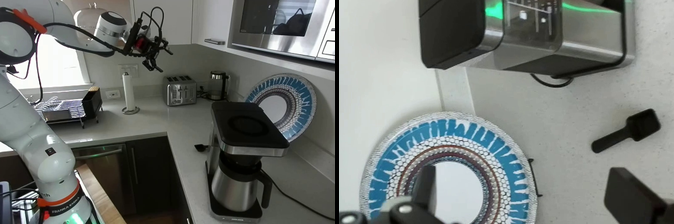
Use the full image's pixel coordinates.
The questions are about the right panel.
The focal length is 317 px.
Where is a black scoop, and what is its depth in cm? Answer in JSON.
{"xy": [627, 130], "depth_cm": 57.5}
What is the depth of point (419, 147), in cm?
81.5
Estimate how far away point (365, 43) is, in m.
0.88
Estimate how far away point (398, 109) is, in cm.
87.9
